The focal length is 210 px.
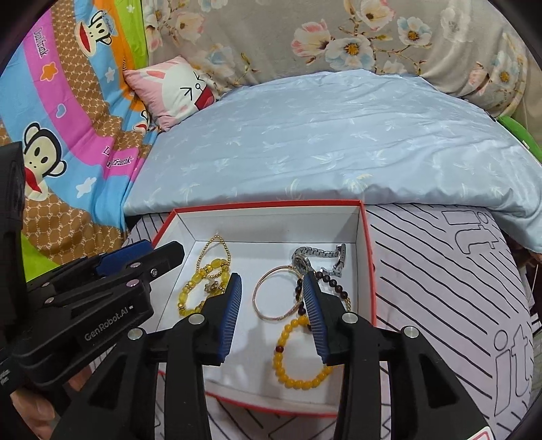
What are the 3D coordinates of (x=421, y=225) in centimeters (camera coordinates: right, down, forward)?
(19.3, -0.3, 22.3)

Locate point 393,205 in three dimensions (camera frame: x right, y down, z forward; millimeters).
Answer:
(168, -30, 255)

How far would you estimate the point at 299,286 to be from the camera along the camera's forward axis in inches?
8.30

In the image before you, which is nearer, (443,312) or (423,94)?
(443,312)

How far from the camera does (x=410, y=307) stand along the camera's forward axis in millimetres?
164

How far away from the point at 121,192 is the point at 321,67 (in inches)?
36.43

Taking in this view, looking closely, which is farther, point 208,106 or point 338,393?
point 208,106

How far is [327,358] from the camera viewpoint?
0.207 feet

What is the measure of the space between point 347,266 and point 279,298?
3.16 inches

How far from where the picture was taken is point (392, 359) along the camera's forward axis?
6.1 centimetres

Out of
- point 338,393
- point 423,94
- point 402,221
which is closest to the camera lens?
point 338,393

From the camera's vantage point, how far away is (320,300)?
0.09 metres

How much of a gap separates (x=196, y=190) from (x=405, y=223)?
12.44 inches

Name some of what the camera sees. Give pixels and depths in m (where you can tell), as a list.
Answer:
- bangle (278, 293)
- cartoon blanket (68, 111)
- watch (305, 258): 0.212 m

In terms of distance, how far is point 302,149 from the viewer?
0.34 m

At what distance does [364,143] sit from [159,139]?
2.196 feet

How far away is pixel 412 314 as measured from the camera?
158 mm

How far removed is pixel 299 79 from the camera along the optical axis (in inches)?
29.25
